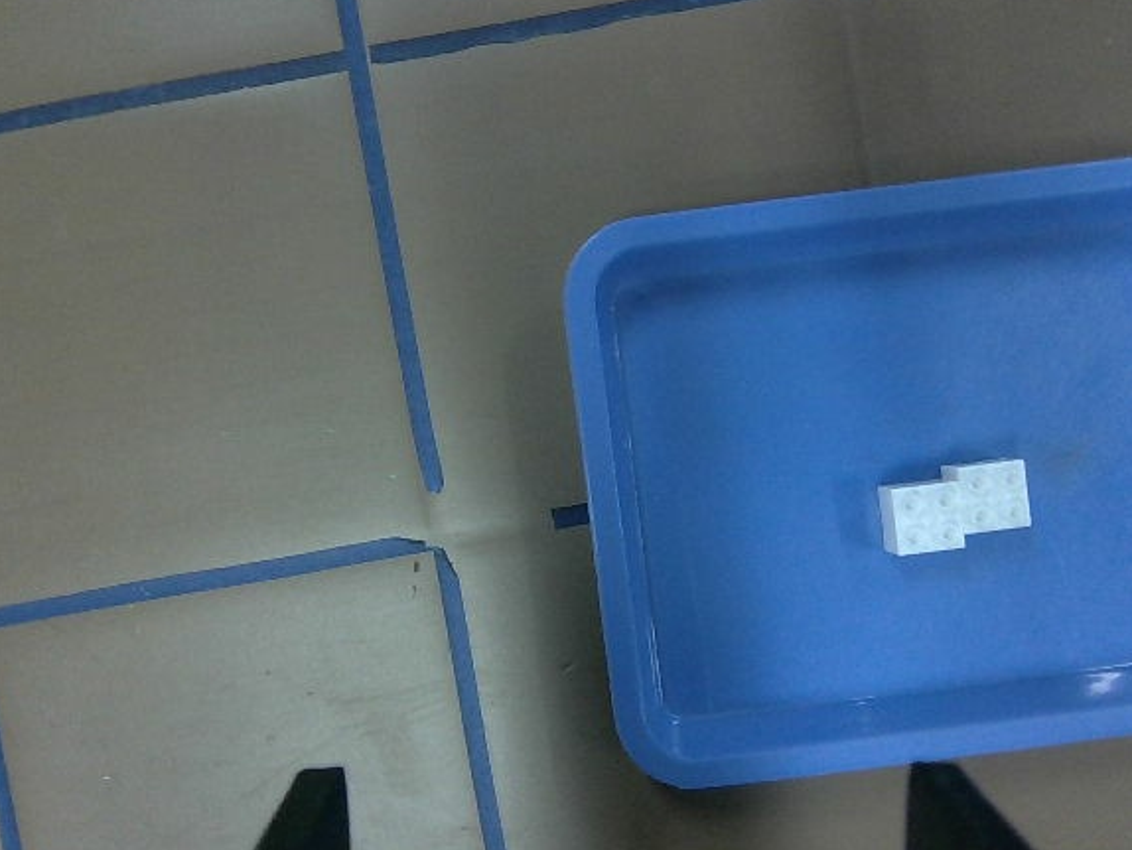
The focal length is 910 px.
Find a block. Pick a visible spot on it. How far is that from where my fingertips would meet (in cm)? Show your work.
Where the fingertips would meet: at (631, 774), depth ≈ 16.0 cm
Block: at (921, 521), depth ≈ 43.1 cm
Forward = object depth - fingertip depth = 43.1 - 16.0 = 27.1 cm
Right of the fingertips ≈ 15.7 cm
Down from the fingertips ≈ -2.1 cm
Total distance = √(forward² + right² + down²) = √(27.1² + 15.7² + (-2.1)²) = 31.4 cm
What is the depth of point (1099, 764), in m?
0.454
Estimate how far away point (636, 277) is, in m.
0.443
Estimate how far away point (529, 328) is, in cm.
45.1
